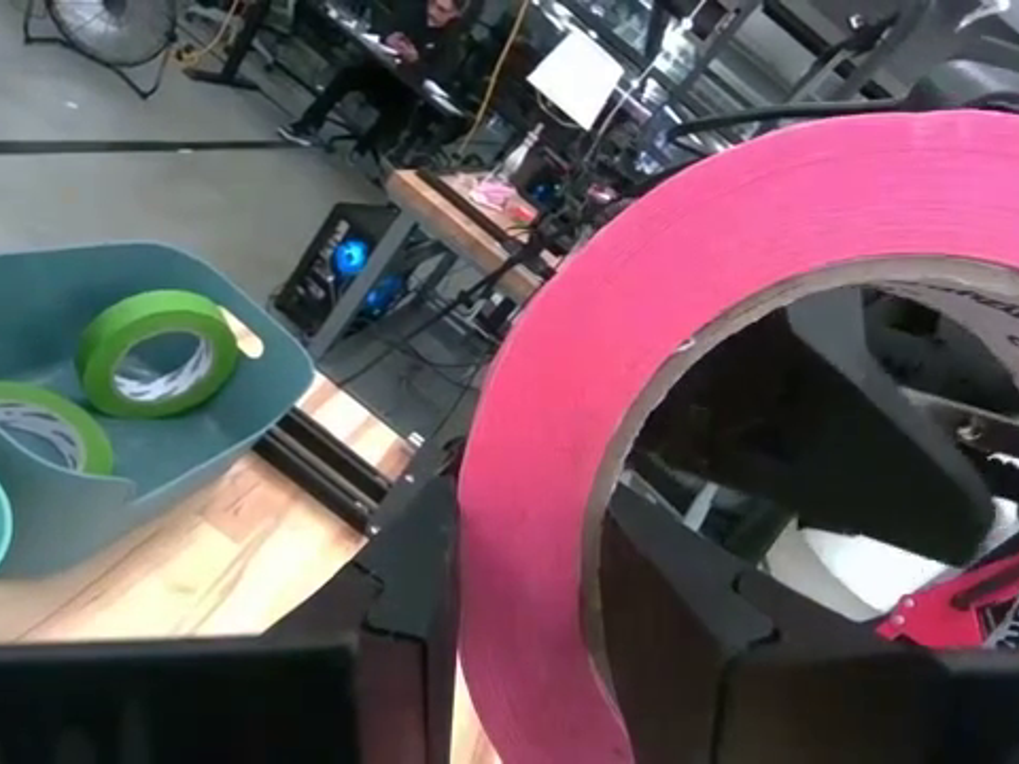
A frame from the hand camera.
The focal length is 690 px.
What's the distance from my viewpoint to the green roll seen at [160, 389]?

57.5 centimeters from the camera.

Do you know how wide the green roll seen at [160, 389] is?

roughly 11.7 centimeters

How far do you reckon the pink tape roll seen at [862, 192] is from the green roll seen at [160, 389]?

Somewhere around 58.0 centimeters.

